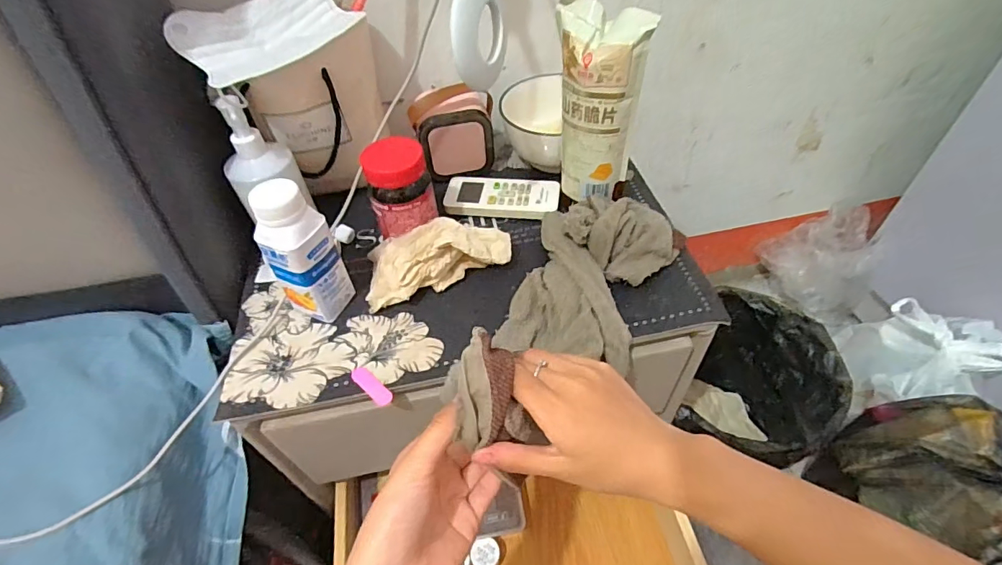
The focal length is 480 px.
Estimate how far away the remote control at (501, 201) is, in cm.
55.9
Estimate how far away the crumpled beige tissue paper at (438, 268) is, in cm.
48.5
